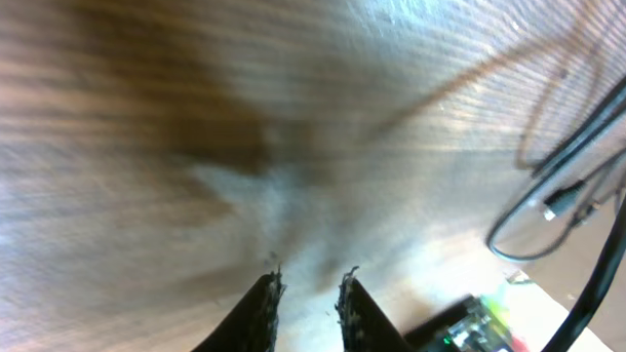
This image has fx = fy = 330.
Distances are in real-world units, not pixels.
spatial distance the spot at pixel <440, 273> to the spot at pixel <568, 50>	9.1 in
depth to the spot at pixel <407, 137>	4.6 in
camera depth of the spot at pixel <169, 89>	2.4 in
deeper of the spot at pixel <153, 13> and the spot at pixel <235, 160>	The spot at pixel <235, 160>
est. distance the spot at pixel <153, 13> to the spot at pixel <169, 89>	0.5 in
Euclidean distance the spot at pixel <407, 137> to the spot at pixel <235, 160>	2.5 in
